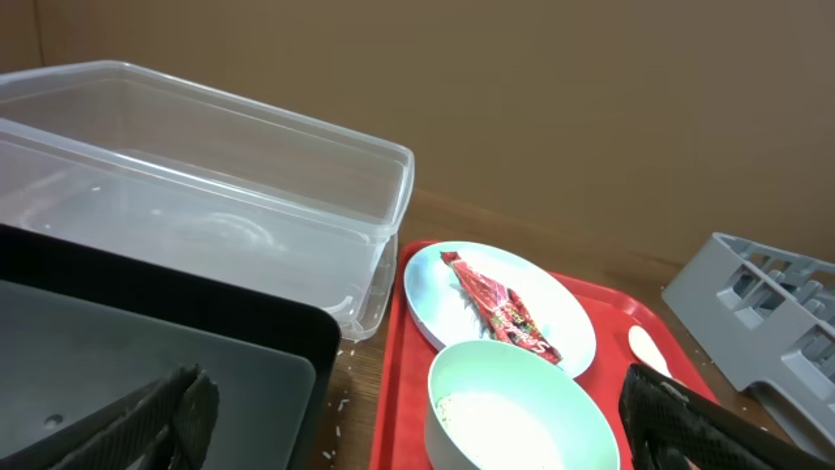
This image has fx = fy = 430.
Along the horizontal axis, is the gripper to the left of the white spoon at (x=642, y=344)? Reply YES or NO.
YES

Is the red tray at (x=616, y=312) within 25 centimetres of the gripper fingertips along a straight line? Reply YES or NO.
NO

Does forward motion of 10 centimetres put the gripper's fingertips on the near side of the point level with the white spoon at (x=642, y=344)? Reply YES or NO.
YES

